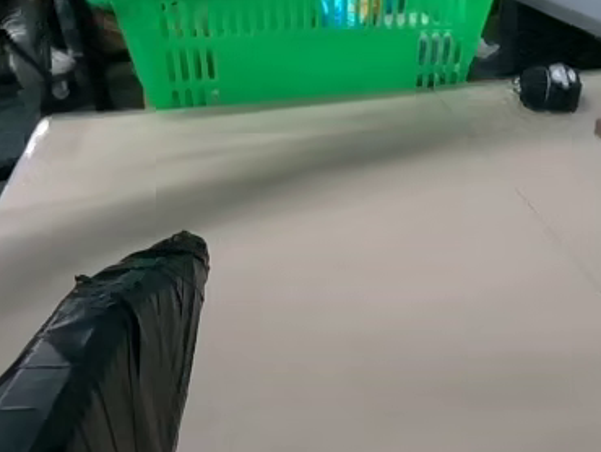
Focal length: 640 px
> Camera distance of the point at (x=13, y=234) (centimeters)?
Around 45.2 cm
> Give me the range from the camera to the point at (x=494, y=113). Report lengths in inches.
Around 22.8 in
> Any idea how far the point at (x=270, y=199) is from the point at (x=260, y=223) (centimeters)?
Around 3.1 cm
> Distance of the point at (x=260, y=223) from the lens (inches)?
Around 17.5 in
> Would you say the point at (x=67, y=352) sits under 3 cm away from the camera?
No
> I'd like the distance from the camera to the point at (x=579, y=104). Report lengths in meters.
Around 0.580 m
